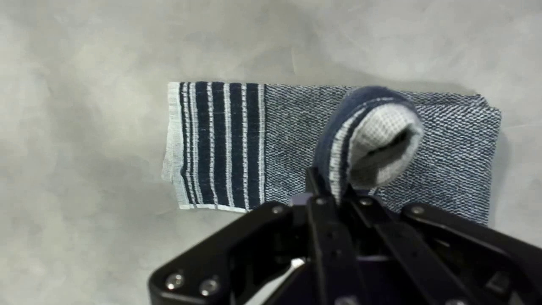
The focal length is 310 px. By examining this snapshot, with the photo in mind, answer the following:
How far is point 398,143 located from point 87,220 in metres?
0.431

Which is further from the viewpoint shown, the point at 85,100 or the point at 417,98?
the point at 85,100

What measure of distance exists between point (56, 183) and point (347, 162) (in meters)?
0.434

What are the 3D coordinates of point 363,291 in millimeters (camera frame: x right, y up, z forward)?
(22, -32, 73)

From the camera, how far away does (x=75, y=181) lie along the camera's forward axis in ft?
1.383

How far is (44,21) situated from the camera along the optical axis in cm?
38.3

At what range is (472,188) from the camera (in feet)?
1.130

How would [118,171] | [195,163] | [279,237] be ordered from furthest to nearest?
[118,171] → [195,163] → [279,237]

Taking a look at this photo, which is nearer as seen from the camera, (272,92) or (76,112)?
(272,92)

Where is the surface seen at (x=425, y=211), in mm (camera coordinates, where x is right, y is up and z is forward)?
(59, -22, 119)

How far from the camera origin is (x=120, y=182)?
1.356ft

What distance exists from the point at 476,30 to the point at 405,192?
0.606ft

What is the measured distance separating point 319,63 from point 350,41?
0.130ft

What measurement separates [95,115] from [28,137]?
10.5cm

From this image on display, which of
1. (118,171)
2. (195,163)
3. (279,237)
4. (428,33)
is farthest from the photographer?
(118,171)

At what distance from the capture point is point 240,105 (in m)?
0.360

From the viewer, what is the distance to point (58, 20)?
1.248 ft

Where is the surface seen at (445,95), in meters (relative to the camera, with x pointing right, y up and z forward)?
(0.189, 0.063, 0.335)

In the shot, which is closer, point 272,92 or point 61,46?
point 272,92

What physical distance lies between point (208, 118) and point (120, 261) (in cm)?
24.5

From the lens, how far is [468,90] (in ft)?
1.093

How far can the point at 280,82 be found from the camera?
358 millimetres

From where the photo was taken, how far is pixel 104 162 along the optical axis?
41.1 cm
